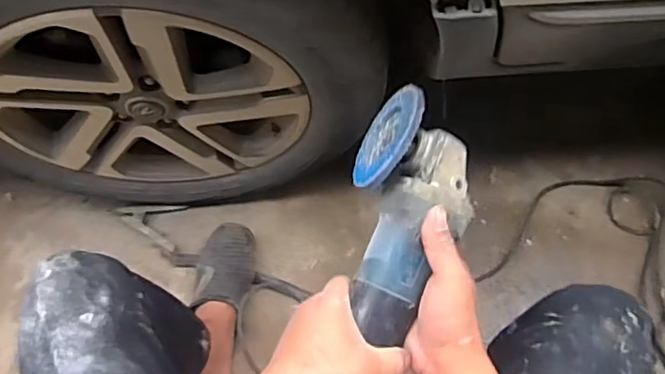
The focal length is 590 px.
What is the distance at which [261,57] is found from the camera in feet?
2.465

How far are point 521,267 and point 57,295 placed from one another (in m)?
0.885

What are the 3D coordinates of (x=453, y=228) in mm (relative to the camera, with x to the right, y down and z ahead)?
(107, 38, 530)

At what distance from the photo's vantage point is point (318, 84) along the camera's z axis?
80.9 centimetres

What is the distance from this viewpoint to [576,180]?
1243 millimetres

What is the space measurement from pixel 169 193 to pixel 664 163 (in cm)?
102.9

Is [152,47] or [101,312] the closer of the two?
[101,312]

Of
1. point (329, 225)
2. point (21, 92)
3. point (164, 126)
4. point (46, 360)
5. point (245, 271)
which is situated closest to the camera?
point (46, 360)

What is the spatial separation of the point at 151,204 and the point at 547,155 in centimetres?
84.7

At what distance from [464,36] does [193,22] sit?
0.316 meters

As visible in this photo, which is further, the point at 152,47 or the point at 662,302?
the point at 662,302

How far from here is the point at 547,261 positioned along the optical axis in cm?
114.7

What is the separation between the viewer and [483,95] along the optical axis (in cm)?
128.0

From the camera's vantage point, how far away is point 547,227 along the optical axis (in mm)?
1172

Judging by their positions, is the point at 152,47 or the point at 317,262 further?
the point at 317,262

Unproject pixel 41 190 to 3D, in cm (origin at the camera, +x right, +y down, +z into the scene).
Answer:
(-62.2, 0.8, 121.5)

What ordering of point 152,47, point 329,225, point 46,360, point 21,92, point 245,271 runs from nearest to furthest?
point 46,360
point 152,47
point 21,92
point 245,271
point 329,225

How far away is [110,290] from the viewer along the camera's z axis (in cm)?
55.1

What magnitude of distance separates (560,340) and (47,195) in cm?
104.7

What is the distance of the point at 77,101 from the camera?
84.4 cm

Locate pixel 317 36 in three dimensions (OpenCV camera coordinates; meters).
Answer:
(-0.018, -0.177, 0.701)

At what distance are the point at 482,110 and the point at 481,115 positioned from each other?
0.034 ft

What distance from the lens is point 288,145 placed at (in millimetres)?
985
